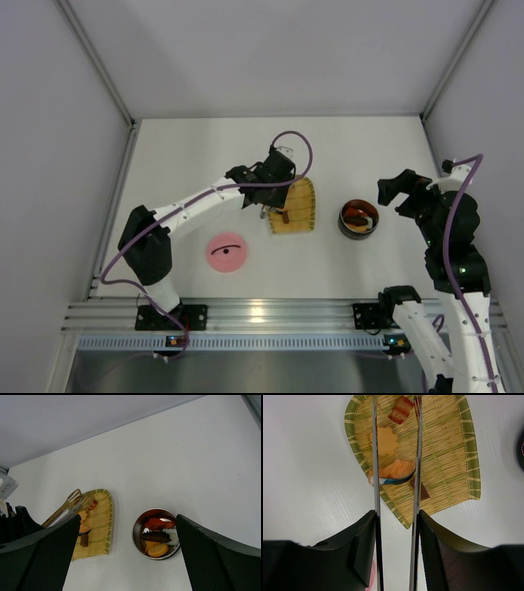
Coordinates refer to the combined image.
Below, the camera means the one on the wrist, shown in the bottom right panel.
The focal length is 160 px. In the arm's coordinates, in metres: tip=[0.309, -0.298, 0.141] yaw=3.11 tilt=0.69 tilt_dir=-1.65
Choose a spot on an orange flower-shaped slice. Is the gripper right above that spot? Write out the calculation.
Orange flower-shaped slice: pixel (384, 440)
Spot straight below the gripper: (394, 493)
Gap right in the image ≈ -0.015 m
Gap up in the image ≈ 0.080 m
Image right, in the arm's axes = (cos(yaw), sin(yaw)) = (cos(3.11), sin(3.11)) = (-1.000, 0.032)
Image up, in the arm's axes = (-sin(yaw), cos(yaw)) = (-0.032, -1.000)
Move = gap right × image right + gap up × image up = -0.015 × (-1.000, 0.032) + 0.080 × (-0.032, -1.000) = (0.012, -0.080) m
New position = tip + move = (0.309, -0.298) + (0.012, -0.080) = (0.321, -0.378) m
Length of the move = √(0.012² + (-0.080)²) = 0.081 m
Lined up (within 0.02 m)? 0.081 ≥ 0.02, so no
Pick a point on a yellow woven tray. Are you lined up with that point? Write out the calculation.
Yellow woven tray: pixel (446, 456)
Spot straight below the gripper: (394, 493)
Gap right in the image ≈ 0.080 m
Gap up in the image ≈ 0.057 m
Image right, in the arm's axes = (cos(yaw), sin(yaw)) = (cos(3.11), sin(3.11)) = (-1.000, 0.032)
Image up, in the arm's axes = (-sin(yaw), cos(yaw)) = (-0.032, -1.000)
Move = gap right × image right + gap up × image up = 0.080 × (-1.000, 0.032) + 0.057 × (-0.032, -1.000) = (-0.082, -0.054) m
New position = tip + move = (0.309, -0.298) + (-0.082, -0.054) = (0.227, -0.352) m
Length of the move = √((-0.082)² + (-0.054)²) = 0.098 m
Lined up (within 0.02 m)? 0.098 ≥ 0.02, so no
